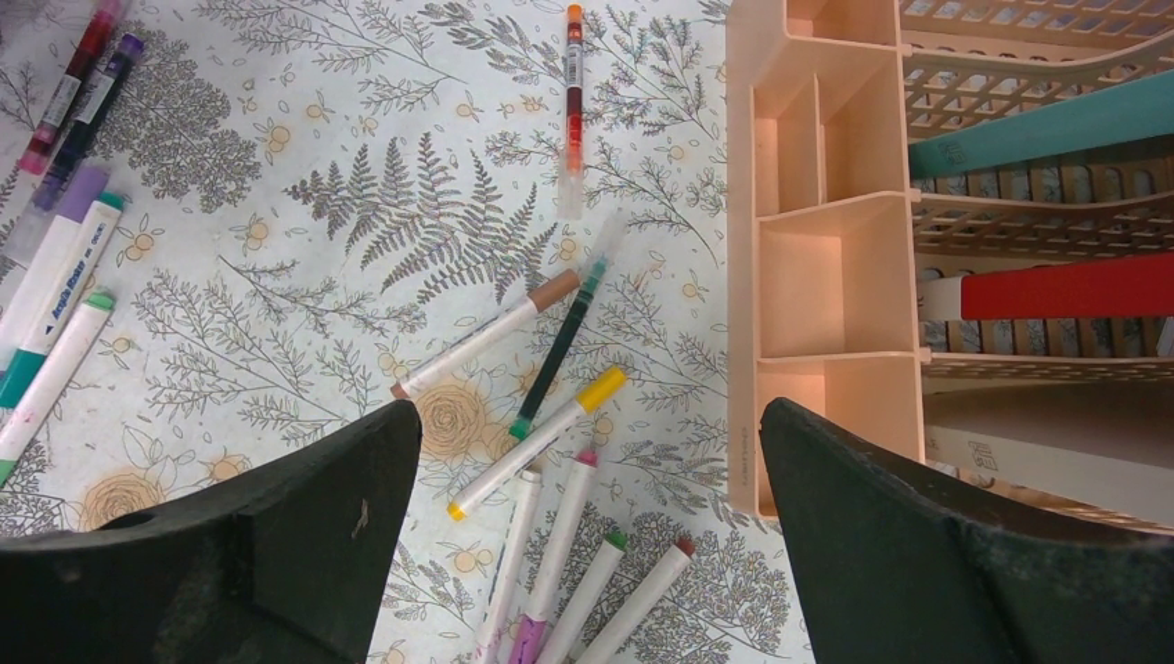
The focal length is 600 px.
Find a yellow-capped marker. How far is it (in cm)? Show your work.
Pixel: (601, 390)
Endpoints: (450, 515), (621, 372)
Size in pixels = √((621 − 450)² + (515 − 372)²) = 223 px
Physical size ≈ 12.2 cm
Depth = focal length × physical size / size in pixels = 600 × 12.2 / 223 = 32.8 cm
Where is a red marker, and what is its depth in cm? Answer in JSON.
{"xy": [35, 159], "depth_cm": 32.6}
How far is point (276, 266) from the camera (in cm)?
33.9
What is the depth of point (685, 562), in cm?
33.1
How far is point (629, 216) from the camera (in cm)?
37.0
